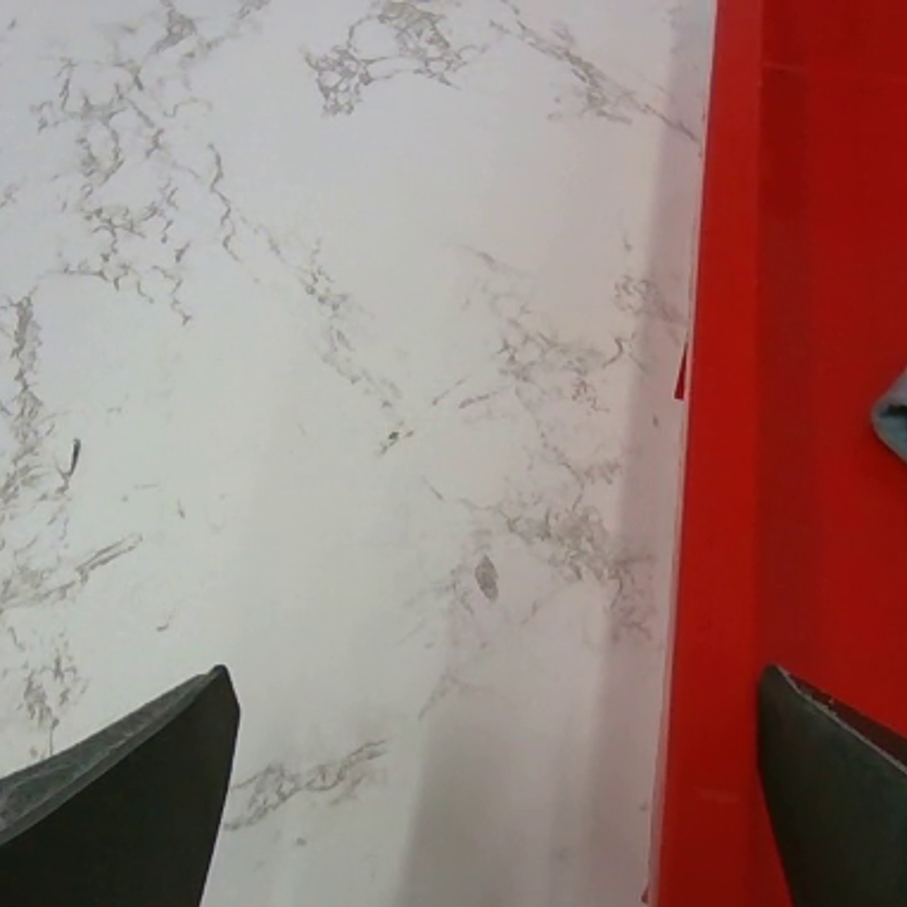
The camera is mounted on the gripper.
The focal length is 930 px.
Prompt: Along the approach axis only, how far from the fingertips to the marble located at (193, 333)?
Response: 0.170 meters

Prompt: Which way is the marble located at (193, 333) from the gripper, left or right?
Response: Left

